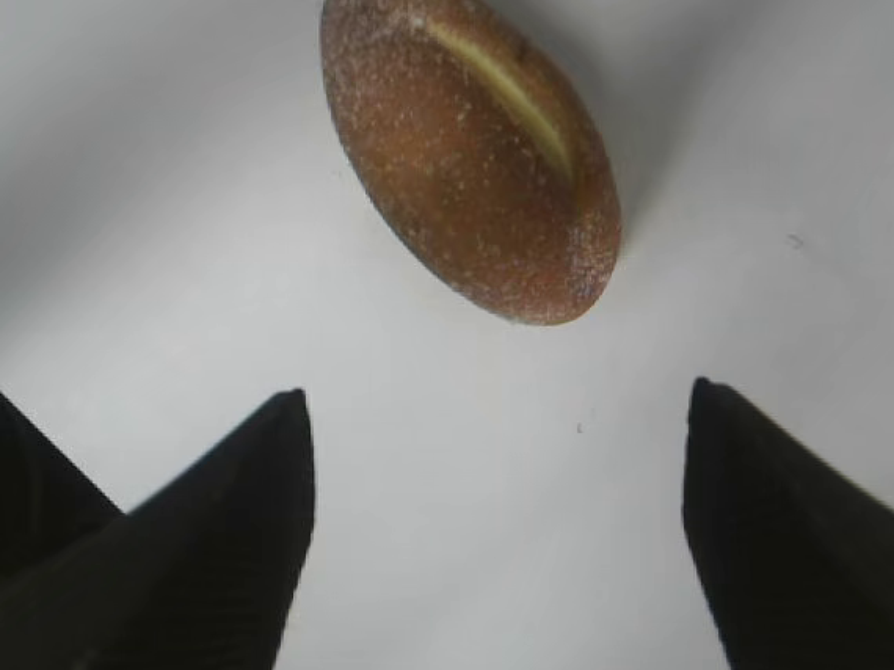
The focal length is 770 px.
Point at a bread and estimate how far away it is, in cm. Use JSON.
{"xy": [476, 151], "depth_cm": 19.5}
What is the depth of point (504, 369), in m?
0.267
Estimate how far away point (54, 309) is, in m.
0.259
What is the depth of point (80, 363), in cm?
26.2
